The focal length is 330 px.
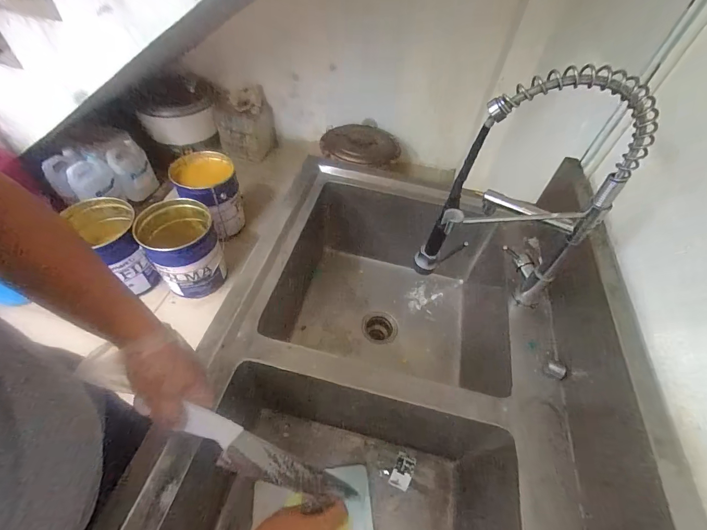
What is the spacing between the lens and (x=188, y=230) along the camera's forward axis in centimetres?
154.6

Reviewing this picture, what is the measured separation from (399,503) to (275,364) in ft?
1.477

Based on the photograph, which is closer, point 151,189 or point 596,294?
point 596,294

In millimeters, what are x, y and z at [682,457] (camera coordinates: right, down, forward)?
(397, 233, 400)

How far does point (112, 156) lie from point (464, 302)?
1838 mm

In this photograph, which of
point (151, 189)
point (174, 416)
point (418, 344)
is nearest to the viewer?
point (174, 416)

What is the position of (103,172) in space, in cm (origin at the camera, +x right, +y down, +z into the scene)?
(-127.6, -47.3, 169.2)

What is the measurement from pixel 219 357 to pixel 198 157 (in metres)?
1.475

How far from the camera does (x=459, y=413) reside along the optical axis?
57.8 centimetres

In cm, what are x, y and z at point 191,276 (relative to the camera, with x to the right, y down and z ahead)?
(-70.9, 5.1, 145.4)

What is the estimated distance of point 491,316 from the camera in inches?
40.93

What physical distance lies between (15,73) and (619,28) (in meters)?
2.128

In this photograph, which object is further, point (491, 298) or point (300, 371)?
point (491, 298)

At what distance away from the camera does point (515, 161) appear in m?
0.888

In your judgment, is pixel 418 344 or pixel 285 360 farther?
pixel 418 344

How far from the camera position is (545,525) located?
0.485m

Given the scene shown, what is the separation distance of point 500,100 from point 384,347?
752 mm

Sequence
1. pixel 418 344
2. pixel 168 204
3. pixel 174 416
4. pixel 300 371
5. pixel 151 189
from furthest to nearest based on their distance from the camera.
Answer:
pixel 151 189
pixel 168 204
pixel 418 344
pixel 300 371
pixel 174 416

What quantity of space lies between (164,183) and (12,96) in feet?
2.451

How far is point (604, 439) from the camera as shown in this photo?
51.8cm

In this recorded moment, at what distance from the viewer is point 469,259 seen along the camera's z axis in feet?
3.451

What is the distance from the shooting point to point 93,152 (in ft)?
5.366

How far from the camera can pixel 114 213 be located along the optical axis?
145.7 centimetres
